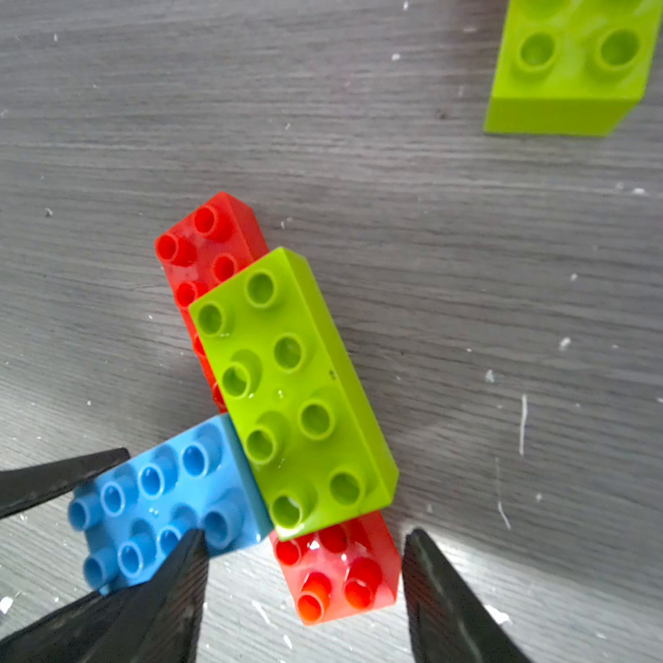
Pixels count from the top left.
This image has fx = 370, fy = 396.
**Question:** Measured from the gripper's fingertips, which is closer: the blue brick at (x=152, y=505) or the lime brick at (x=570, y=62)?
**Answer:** the blue brick

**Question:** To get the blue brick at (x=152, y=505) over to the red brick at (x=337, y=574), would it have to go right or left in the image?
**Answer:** right

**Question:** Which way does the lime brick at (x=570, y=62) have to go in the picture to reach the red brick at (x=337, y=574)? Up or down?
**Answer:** down

